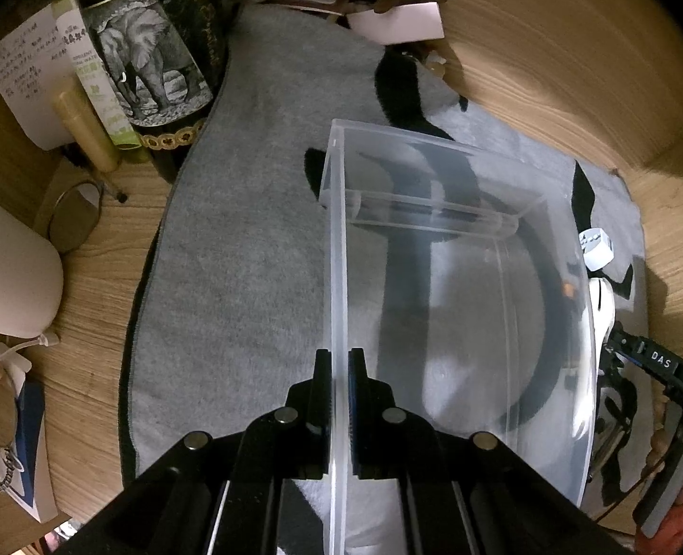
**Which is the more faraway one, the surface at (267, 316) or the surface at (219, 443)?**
The surface at (267, 316), I'd say.

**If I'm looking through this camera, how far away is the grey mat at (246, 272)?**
I'd estimate 174 millimetres.

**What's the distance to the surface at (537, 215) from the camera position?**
174 millimetres from the camera.

